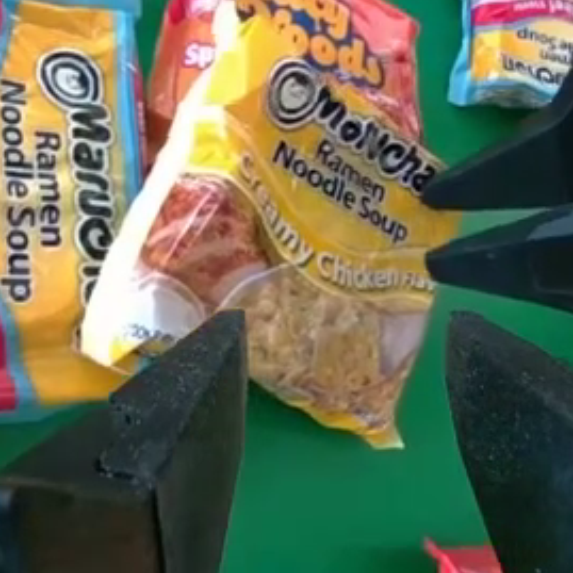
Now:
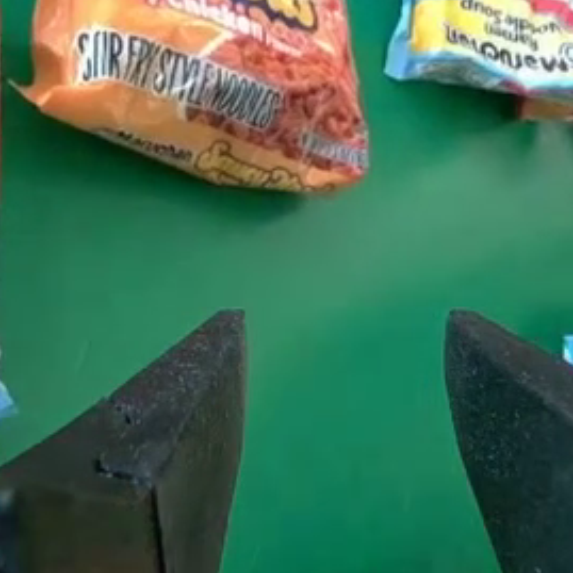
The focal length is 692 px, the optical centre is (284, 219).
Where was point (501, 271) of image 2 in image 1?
hidden
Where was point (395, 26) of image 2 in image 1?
[456, 57]
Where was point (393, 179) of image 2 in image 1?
hidden
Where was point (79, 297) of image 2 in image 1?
hidden
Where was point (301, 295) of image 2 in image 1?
hidden
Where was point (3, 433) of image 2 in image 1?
hidden
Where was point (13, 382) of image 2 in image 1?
hidden
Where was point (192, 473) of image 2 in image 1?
on the gripper
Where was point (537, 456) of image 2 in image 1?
on the gripper
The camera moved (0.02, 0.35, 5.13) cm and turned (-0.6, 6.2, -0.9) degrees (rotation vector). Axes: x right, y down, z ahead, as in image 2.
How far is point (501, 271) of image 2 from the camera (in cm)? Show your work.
Same point in image 1: hidden, so can't triangulate
Depth by eye ≈ 36.9 cm
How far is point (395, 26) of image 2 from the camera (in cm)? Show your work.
Same point in image 1: (456, 57)
Lens distortion: small
With the camera's turn undone = (456, 57) rotated by (0.6, -6.2, 0.9) degrees = (381, 55)
Parallax in y = 55 − 26 = 29 px
Pixels from centre = 55 − 219 = -164 px
Depth = (focal length × move down − pixels from centre × move ahead) / parallax = (692 × 0.35 − (-164) × 5.13) / 29 = (242.2 − (-841.32)) / 29 = 1083.52 / 29 = 37.4 cm
